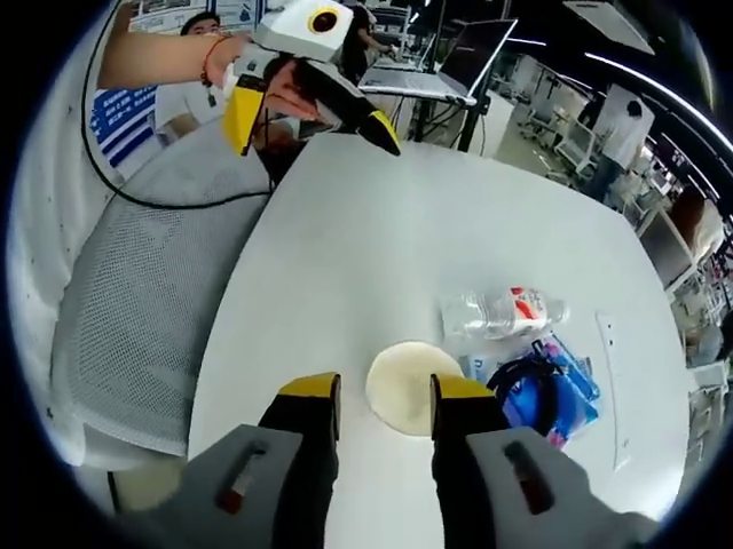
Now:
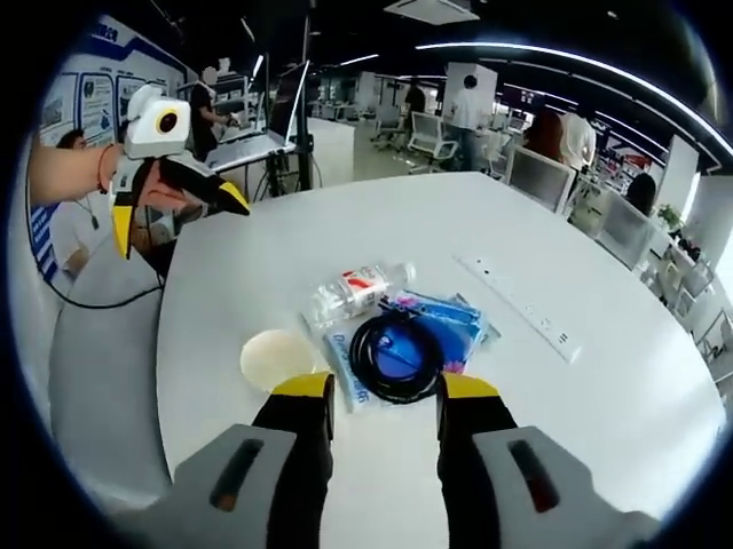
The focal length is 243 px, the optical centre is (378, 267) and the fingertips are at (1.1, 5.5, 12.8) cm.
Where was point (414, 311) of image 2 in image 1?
[559, 368]
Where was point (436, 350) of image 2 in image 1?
[551, 416]
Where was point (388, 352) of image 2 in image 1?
[514, 399]
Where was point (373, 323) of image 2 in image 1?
[519, 363]
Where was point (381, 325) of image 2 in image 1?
[524, 369]
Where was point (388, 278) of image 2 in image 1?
[548, 313]
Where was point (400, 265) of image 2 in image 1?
[559, 302]
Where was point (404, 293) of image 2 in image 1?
[551, 336]
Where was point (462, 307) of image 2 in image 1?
[587, 376]
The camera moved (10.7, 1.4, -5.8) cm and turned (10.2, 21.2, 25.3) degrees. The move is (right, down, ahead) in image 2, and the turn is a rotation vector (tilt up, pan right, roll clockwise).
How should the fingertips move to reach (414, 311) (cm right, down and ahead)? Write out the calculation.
In image 1: (559, 368)
Lens distortion: too large to triangulate
Depth by eye ≈ 29.5 cm
Right of the camera ≈ 4.4 cm
Down from the camera ≈ 5.5 cm
From the fingertips = (right, down, depth) - fingertips = (4.4, 5.5, 29.5) - (1.1, 5.5, 12.8) = (3.3, 0.0, 16.7) cm
Would the fingertips close on that exact spot? no
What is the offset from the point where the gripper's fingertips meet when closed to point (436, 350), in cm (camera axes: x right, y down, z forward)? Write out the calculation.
In image 1: (551, 416)
Lens distortion: too large to triangulate
Depth by eye ≈ 27.2 cm
Right of the camera ≈ 6.9 cm
Down from the camera ≈ 10.0 cm
From the fingertips = (right, down, depth) - fingertips = (6.9, 10.0, 27.2) - (1.1, 5.5, 12.8) = (5.8, 4.5, 14.4) cm
Would the fingertips close on that exact spot? no
